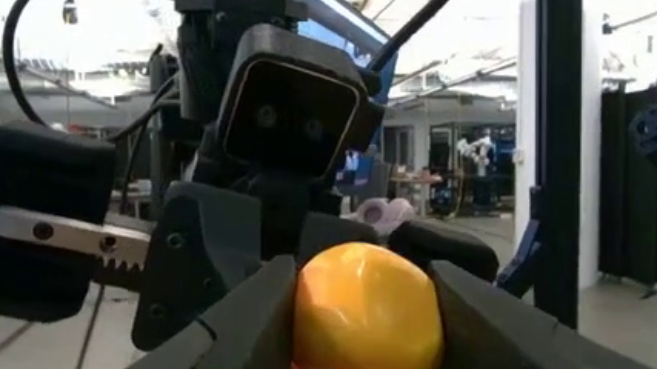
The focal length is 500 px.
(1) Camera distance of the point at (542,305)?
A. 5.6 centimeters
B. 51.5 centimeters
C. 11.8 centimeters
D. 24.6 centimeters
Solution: B.
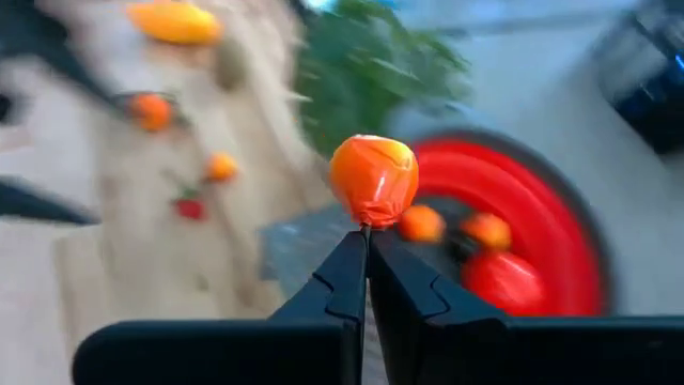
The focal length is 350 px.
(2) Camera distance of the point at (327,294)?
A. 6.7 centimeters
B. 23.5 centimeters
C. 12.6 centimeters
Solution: A.
